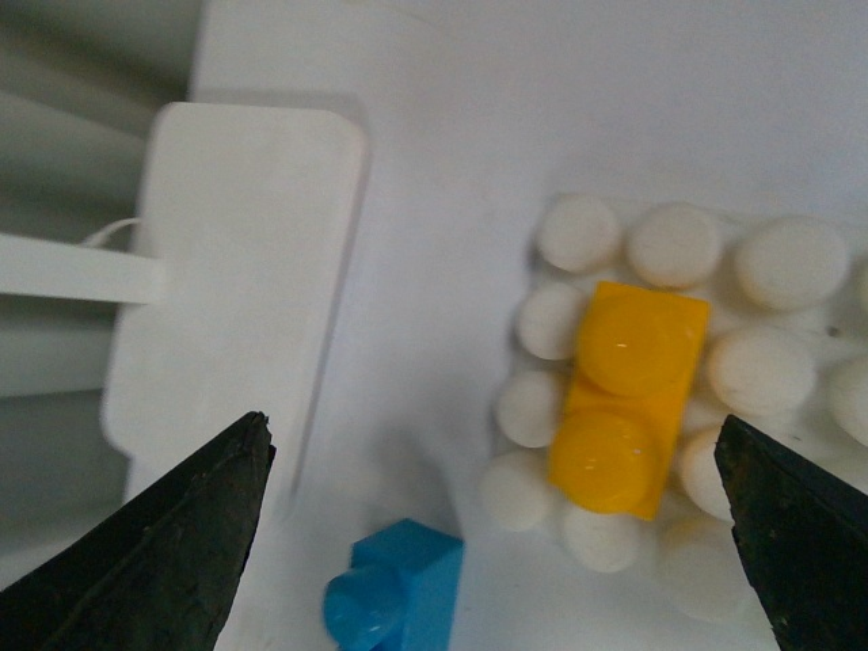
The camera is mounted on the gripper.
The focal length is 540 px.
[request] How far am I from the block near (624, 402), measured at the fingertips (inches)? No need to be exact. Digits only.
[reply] 3
